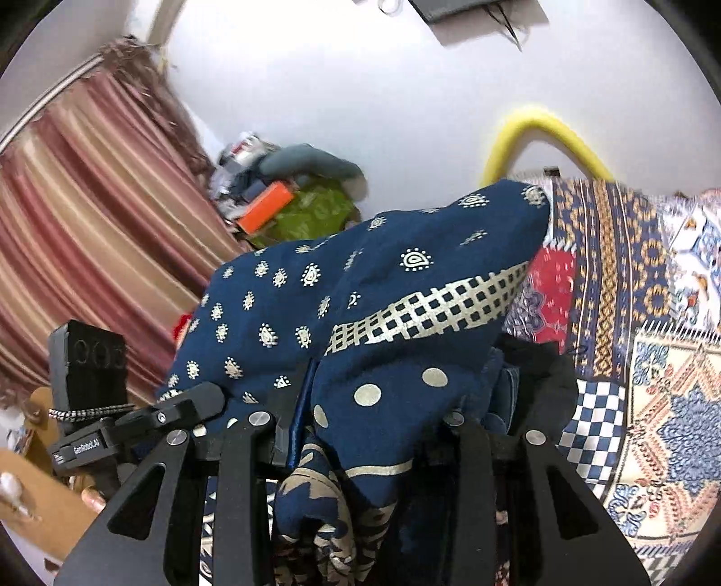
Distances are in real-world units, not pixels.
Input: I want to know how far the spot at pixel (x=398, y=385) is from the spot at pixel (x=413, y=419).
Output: Just about 1.2 centimeters.
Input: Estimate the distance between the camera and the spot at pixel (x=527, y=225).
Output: The camera is 8.6 centimeters from the spot at pixel (x=527, y=225).
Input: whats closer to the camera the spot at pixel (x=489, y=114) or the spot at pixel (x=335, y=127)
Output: The spot at pixel (x=489, y=114) is nearer.
